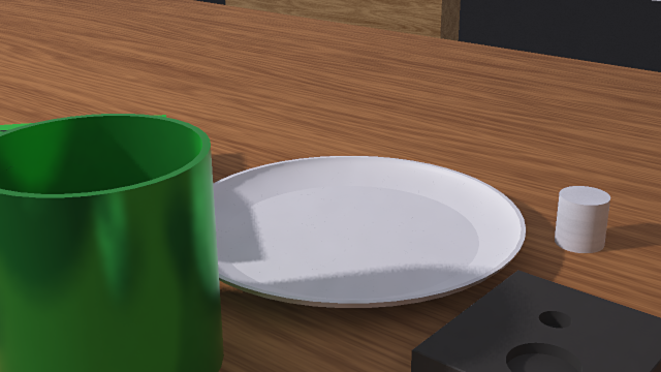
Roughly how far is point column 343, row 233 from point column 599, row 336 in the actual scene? 15.0cm
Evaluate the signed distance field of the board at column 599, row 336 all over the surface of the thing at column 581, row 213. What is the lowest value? 5.4cm
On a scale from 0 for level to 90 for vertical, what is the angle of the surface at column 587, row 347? 0 deg
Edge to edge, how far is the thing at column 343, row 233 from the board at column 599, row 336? 0.5cm
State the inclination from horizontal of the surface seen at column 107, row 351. 90 deg
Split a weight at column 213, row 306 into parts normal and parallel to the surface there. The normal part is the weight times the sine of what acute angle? 0 deg
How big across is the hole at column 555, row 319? 1.3cm
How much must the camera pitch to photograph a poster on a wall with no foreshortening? 22 deg
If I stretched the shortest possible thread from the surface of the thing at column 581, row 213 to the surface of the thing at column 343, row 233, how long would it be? 1.7cm
